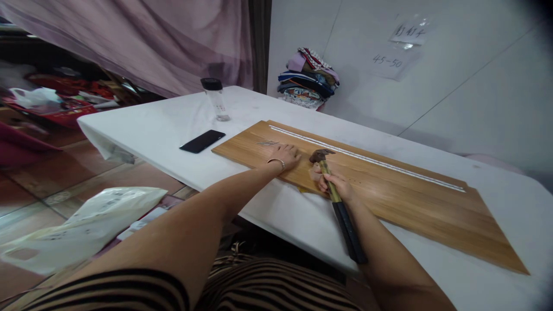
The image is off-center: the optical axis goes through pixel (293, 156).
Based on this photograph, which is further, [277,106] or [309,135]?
[277,106]

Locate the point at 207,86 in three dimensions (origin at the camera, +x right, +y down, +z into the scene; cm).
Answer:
(-30.8, -33.3, 48.2)

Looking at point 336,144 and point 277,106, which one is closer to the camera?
point 336,144

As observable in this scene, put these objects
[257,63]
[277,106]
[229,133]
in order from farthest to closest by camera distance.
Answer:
[257,63]
[277,106]
[229,133]

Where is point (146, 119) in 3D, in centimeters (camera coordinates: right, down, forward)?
(-62.7, -20.8, 57.3)

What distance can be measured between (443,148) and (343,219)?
1487 mm

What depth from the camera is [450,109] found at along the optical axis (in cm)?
99.3

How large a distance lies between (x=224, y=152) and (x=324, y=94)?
3.231 feet

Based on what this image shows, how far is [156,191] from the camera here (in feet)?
1.663

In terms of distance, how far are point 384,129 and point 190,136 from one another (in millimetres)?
1395

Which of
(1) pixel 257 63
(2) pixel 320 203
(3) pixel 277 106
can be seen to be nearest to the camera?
(2) pixel 320 203

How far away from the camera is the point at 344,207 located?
0.318 metres

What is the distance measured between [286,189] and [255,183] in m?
0.138

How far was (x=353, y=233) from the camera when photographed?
28.9cm

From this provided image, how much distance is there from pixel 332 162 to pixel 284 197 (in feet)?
0.773

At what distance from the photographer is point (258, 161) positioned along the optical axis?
1.423 ft

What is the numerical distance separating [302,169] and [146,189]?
0.607m

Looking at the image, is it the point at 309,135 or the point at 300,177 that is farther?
the point at 309,135

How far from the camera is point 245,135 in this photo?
1.756ft

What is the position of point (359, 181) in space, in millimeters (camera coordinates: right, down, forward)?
(216, 112, 437)

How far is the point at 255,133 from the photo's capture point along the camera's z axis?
0.552 metres

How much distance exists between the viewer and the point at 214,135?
53.7 cm

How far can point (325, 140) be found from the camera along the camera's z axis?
58.2cm
